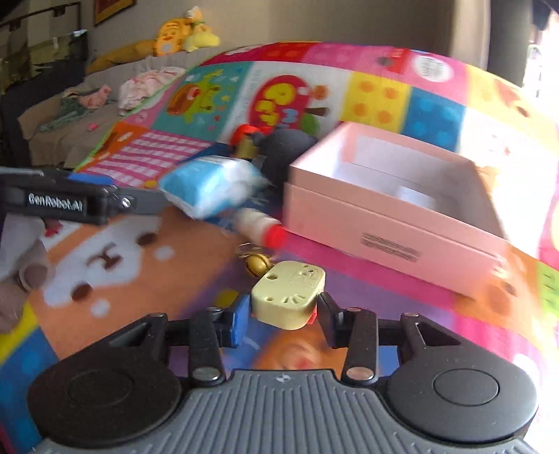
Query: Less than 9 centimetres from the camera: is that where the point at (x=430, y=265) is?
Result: No.
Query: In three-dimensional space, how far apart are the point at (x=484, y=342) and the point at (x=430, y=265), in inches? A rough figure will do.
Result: Around 3 inches.
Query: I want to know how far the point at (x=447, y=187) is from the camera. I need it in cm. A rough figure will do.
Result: Around 32 centimetres.
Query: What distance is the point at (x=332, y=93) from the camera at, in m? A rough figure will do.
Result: Around 0.38 metres.
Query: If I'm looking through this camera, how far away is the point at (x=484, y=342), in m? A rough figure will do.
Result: Around 0.15 metres.
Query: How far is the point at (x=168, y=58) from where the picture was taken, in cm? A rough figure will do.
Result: Around 109 centimetres.
